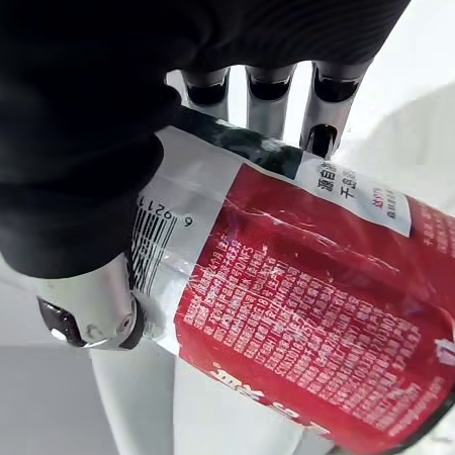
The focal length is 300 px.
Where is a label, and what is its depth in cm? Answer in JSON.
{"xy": [339, 306], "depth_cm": 6.7}
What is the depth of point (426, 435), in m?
0.068
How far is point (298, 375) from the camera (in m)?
0.072
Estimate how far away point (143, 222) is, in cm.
7.4
